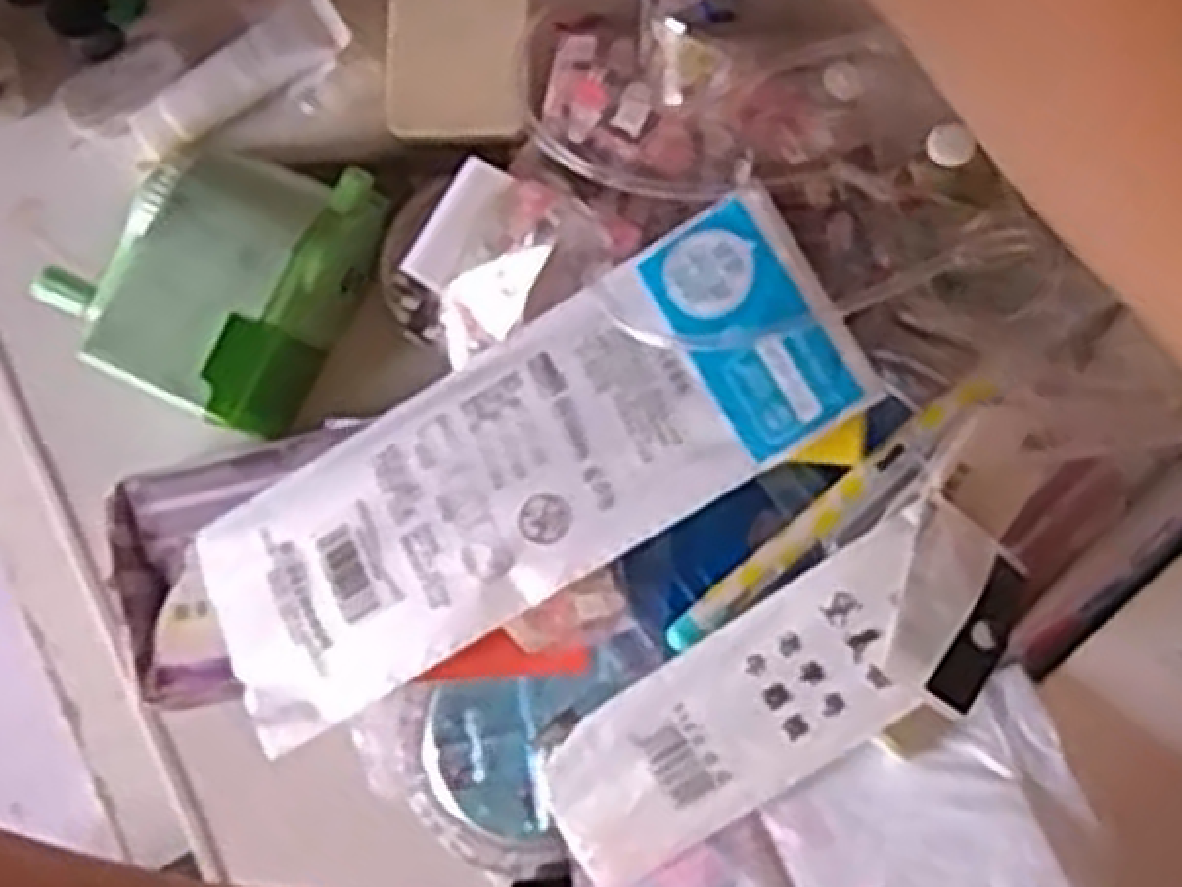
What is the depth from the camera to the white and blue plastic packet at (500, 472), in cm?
42.1
